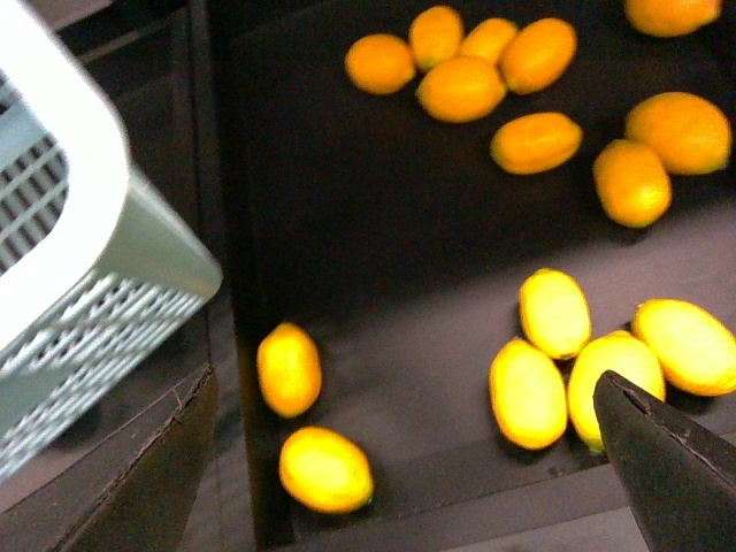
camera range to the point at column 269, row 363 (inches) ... 16.0
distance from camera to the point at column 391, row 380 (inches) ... 16.2
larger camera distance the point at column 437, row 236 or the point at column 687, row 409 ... point at column 437, row 236
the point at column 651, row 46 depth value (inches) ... 19.4
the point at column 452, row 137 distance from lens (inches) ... 20.3
